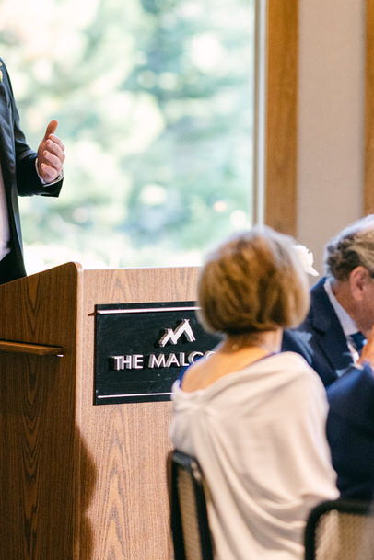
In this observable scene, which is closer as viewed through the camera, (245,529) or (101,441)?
(245,529)

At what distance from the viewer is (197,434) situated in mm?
5820

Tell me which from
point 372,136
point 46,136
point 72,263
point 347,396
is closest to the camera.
point 347,396

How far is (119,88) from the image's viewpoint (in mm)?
12297

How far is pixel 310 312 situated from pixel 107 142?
4443 millimetres

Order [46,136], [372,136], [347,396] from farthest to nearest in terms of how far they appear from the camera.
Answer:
[372,136]
[46,136]
[347,396]

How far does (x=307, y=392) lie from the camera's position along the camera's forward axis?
582 centimetres

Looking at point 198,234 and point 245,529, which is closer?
point 245,529

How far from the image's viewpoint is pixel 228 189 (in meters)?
12.2

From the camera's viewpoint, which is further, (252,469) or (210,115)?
(210,115)

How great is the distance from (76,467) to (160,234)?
4.93m

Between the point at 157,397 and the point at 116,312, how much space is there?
1.01ft

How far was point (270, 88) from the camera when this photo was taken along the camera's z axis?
11.7 metres

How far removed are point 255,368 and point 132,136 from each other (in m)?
6.55

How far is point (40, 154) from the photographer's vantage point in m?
8.74

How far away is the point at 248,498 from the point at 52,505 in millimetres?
1804

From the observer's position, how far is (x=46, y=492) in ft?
24.9

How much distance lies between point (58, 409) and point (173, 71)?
16.0ft

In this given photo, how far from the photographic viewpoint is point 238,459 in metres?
5.80

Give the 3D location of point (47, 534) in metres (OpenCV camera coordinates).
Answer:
(-0.35, 0.64, 7.58)

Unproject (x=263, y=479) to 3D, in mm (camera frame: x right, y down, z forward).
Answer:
(148, 384, 5790)

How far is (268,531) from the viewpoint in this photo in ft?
19.1

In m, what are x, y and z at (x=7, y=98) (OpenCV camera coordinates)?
(-0.53, -0.53, 8.89)
